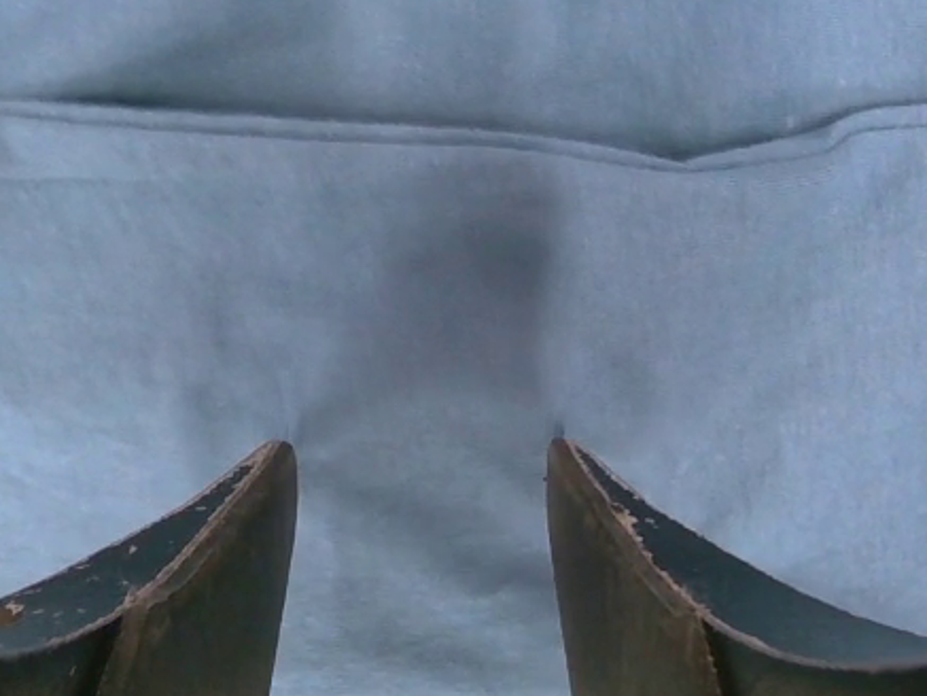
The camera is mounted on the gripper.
Q1. What is the depth gap between the gripper fingertips and the cloth at (688, 151), along the approach direction only?
[A] 17 millimetres [B] 72 millimetres [C] 36 millimetres [D] 147 millimetres
A1. C

Q2. left or right of the jaws: the cloth at (688, 151)
[A] left [B] right
A2. B

